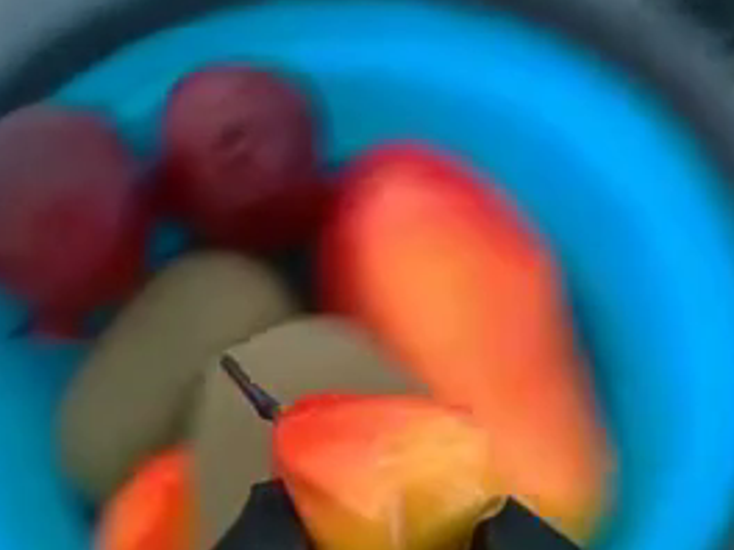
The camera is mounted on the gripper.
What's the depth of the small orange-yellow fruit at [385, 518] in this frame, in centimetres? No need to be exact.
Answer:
9
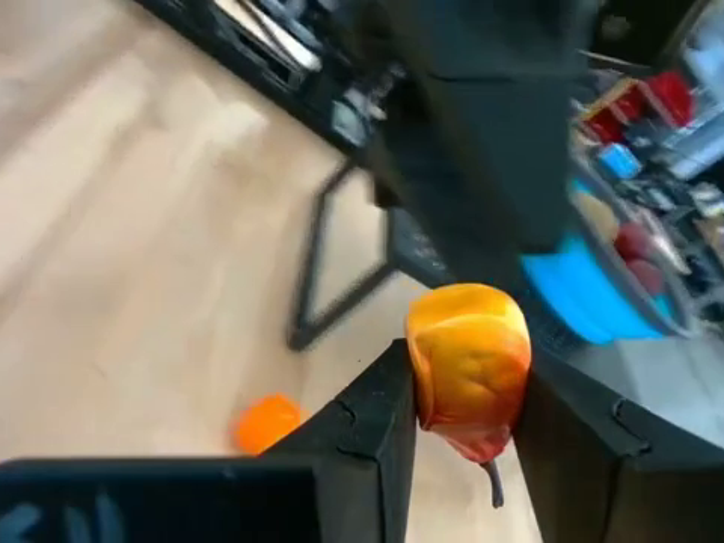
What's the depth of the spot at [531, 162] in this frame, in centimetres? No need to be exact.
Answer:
9
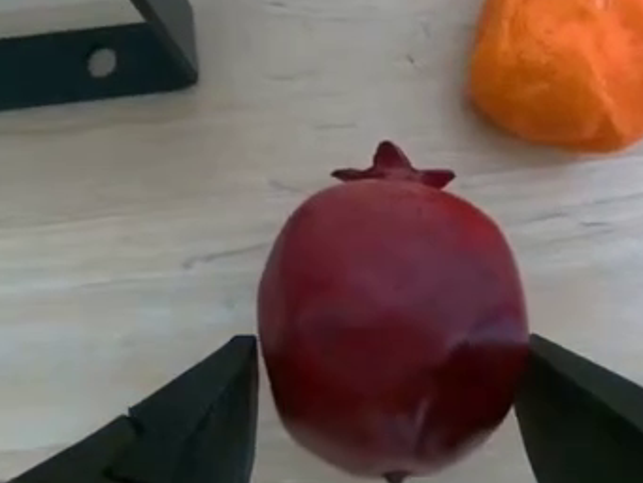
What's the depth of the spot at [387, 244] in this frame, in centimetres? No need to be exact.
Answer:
9
